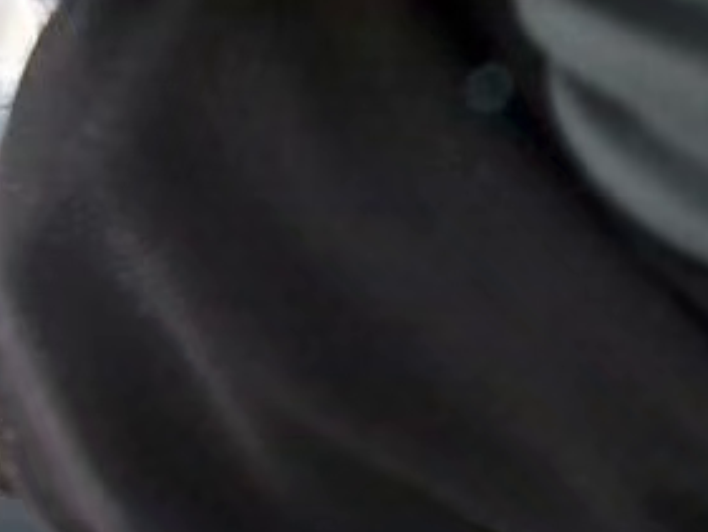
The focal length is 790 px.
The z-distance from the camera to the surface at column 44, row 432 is 0.082 meters.
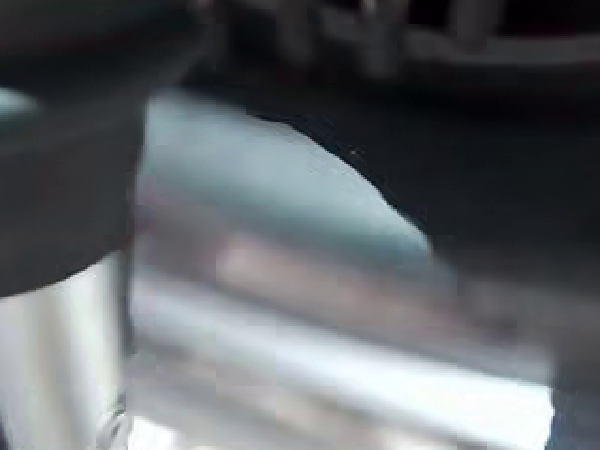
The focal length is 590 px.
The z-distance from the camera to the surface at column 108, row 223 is 0.070 meters.
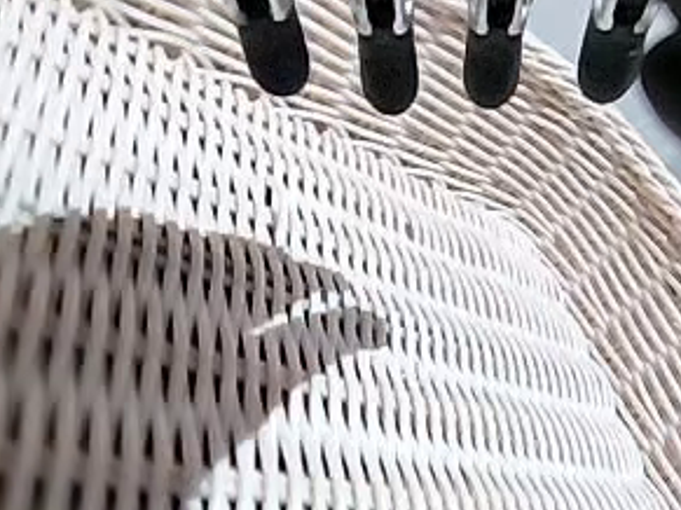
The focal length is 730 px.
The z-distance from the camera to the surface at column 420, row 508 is 0.172 meters.
